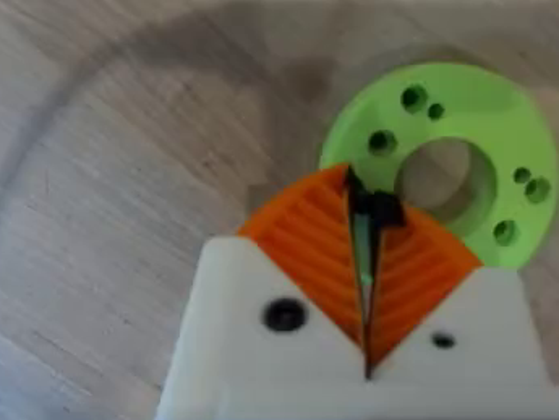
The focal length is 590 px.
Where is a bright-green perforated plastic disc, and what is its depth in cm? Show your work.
Position in the image: (436, 101)
Endpoints: (362, 92), (554, 206)
Size in pixels = sqrt((554 - 362)^2 + (206 - 92)^2) = 223 px
Real size ≈ 8.2 cm
Distance = focal length * real size / size in pixels = 590 * 8.2 / 223 = 21.7 cm
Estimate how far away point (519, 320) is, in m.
0.15
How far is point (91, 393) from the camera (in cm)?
22.4
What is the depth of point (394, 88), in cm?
21.6
